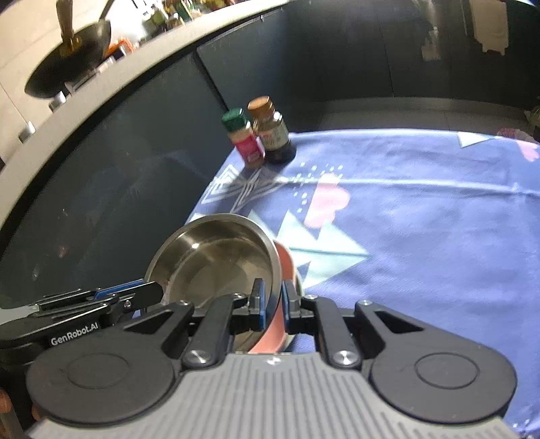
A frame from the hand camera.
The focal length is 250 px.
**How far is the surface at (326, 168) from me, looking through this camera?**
13.4 in

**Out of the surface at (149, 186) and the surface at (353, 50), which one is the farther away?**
the surface at (353, 50)

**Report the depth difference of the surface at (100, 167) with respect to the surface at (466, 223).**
5.6 in

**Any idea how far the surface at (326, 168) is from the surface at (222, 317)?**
11.7 in

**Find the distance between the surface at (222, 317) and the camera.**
3.2 in

